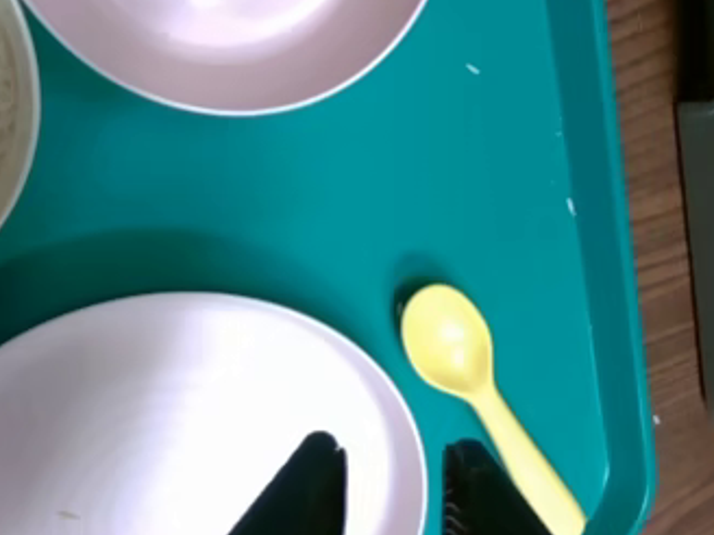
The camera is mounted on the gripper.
Pointing the fingers straight at the small white bowl near (236,27) calls for a shift of 50 millimeters to the left and 28 millimeters up.
Pointing the fingers straight at the plate near (77,473) calls for a shift of 110 millimeters to the left and 114 millimeters down.
Measured at the fingertips, my distance to the teal tray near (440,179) is 179 millimeters.
The remaining forward travel before the fingers are even with the small white bowl near (236,27) is 156 millimeters.
Ignoring sideways offset, the plate near (77,473) is ahead of the fingertips along the gripper's axis by 109 millimeters.
